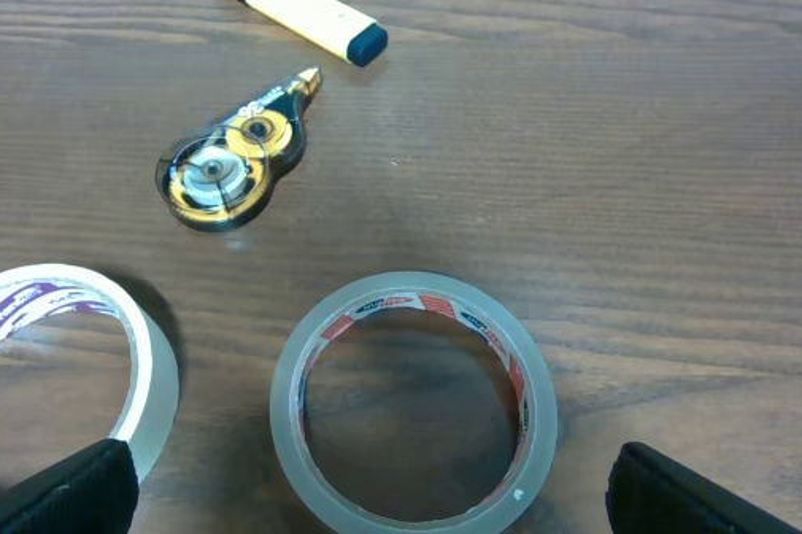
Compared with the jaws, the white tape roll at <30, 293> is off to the left.
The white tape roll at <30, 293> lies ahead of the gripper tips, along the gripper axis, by 10 centimeters.
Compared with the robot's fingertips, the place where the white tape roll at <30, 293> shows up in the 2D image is higher.
